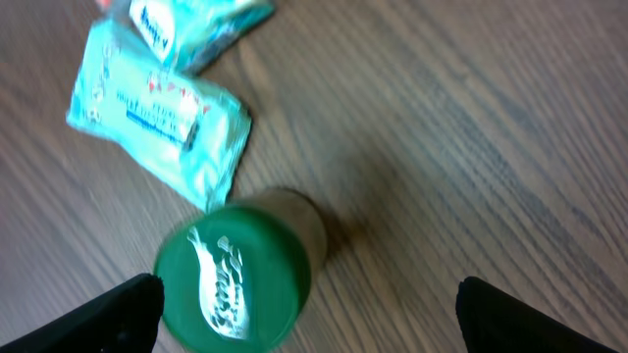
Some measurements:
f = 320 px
Move the jaws to point at the teal packet at x=173, y=117: how far each way? Give it in inches.

The lateral and vertical move bringing the gripper in line with the teal packet at x=173, y=117 is 3.3 inches left and 0.9 inches up.

How far off is the green lid from the hand's fingertips? Give it in inches.

The gap from the gripper tips to the green lid is around 1.5 inches.

Tell me how much farther the gripper must advance to line up with the teal packet at x=173, y=117. Give it in inches.

To be level with the teal packet at x=173, y=117, the gripper must still advance 4.6 inches.

